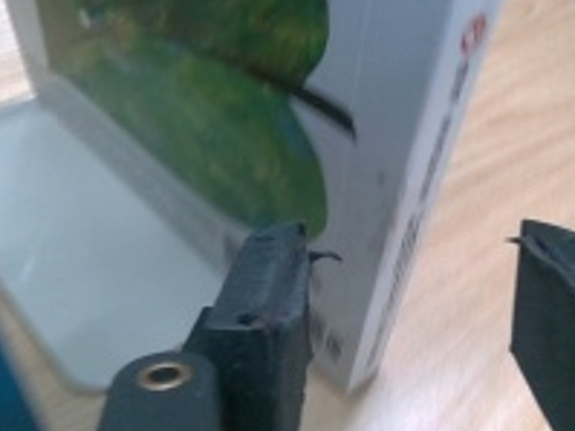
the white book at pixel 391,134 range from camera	0.12 m.
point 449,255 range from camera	0.23 m.
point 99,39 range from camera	0.20 m.
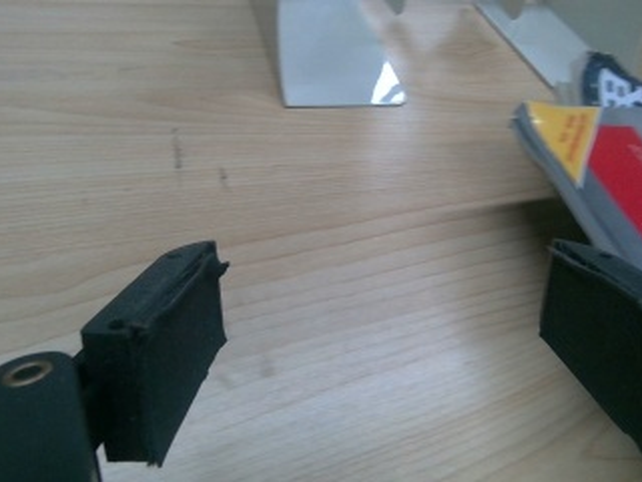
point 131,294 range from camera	0.07 m.
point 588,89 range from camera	0.23 m.
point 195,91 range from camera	0.25 m.
